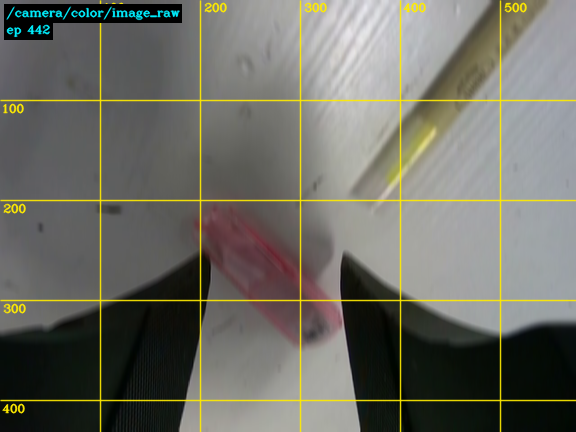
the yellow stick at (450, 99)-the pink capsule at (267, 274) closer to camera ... yellow stick
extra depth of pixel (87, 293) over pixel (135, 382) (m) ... 0.076
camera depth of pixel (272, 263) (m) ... 0.146
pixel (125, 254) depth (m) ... 0.145
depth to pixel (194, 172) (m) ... 0.132
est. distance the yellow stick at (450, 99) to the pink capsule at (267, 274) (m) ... 0.095
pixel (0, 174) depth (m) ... 0.124
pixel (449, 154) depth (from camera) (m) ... 0.141
